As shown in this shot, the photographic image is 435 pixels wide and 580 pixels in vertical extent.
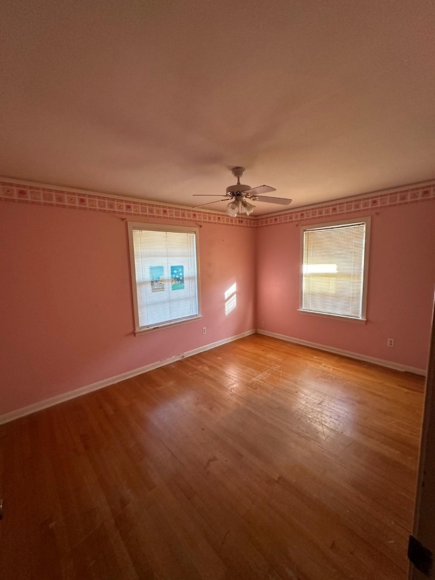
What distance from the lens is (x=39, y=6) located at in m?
0.82

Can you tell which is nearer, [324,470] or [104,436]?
[324,470]

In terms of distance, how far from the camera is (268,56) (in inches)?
41.4

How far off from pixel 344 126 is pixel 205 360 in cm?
333

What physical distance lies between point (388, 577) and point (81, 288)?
3.35 meters

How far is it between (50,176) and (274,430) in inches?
132

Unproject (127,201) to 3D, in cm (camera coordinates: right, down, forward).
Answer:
(-123, -120, 313)

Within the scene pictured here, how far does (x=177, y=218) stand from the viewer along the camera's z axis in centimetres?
363

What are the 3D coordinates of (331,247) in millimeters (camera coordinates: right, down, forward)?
(1859, -699, 3752)

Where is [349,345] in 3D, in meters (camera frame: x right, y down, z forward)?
(2.12, 0.89, 3.68)

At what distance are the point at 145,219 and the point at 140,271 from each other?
0.75m

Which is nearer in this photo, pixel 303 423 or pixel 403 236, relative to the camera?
pixel 303 423

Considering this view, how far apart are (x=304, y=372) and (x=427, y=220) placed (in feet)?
8.11

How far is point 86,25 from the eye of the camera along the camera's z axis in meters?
0.89

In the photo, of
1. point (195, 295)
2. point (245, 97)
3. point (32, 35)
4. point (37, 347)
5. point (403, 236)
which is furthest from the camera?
point (195, 295)

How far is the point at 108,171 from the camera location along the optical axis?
2277 mm

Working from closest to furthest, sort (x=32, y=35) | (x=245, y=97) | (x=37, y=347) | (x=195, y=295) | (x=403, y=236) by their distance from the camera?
1. (x=32, y=35)
2. (x=245, y=97)
3. (x=37, y=347)
4. (x=403, y=236)
5. (x=195, y=295)

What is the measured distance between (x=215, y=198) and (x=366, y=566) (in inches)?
144

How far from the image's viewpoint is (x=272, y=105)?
4.48ft

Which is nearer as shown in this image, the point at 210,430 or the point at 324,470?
the point at 324,470

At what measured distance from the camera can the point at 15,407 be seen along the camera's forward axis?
2453mm

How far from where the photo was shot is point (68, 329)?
2.74 m

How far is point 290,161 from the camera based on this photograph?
213 centimetres
